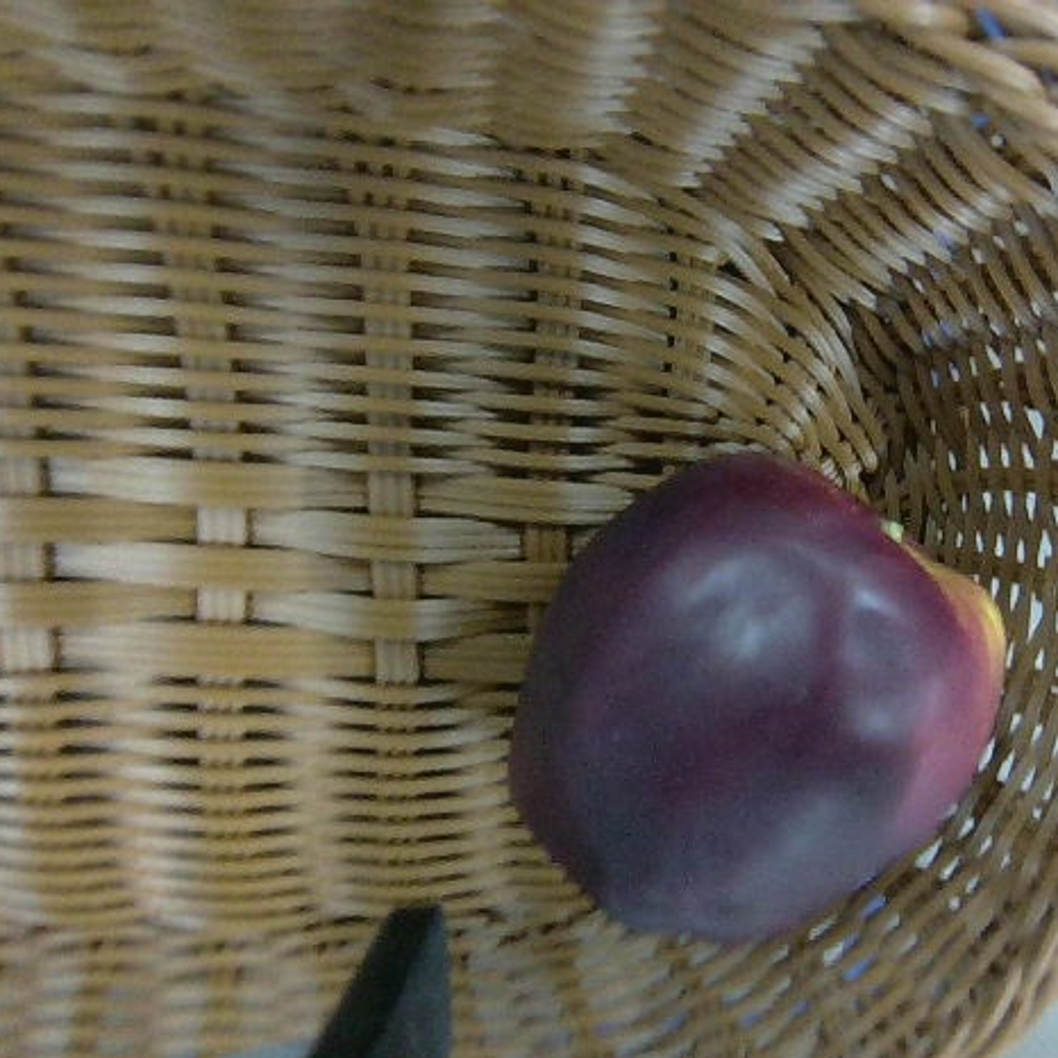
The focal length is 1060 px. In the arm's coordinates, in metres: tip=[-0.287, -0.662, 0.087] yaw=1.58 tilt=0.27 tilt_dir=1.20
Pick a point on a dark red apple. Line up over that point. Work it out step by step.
Dark red apple: pixel (761, 686)
Spot straight below the gripper: (711, 840)
Offset right in the picture ~ 0.009 m
Offset up in the picture ~ 0.029 m
Picture right, in the arm's axes = (cos(yaw), sin(yaw)) = (cos(1.58), sin(1.58)) = (-0.009, 1.000)
Picture up, in the arm's axes = (-sin(yaw), cos(yaw)) = (-1.000, -0.009)
Move = offset right * picture right + offset up * picture up = 0.009 * (-0.009, 1.000) + 0.029 * (-1.000, -0.009) = (-0.029, 0.009) m
New position = tip + move = (-0.287, -0.662) + (-0.029, 0.009) = (-0.316, -0.653) m
Distance to move = sqrt((-0.029)**2 + 0.009**2) = 0.030 m
Lined up already (within 0.02 m)? 0.030 >= 0.02, so no
